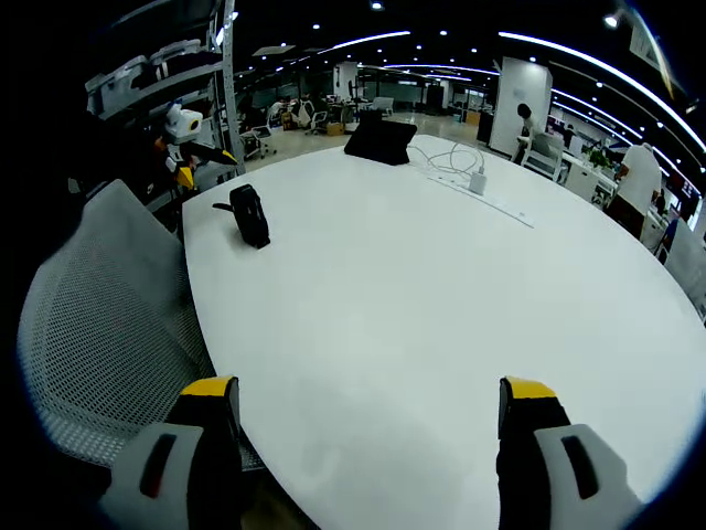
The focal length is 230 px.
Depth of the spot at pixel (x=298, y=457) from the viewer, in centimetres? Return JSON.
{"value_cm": 14.7}
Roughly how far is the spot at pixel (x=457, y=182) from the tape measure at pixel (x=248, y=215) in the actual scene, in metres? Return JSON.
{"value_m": 0.507}
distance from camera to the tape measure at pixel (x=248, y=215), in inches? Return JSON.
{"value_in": 13.0}
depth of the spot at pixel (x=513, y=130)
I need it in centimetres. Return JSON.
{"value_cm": 341.8}
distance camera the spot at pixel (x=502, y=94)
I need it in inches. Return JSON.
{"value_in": 122.9}
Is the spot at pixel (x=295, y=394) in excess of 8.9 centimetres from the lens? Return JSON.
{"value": true}
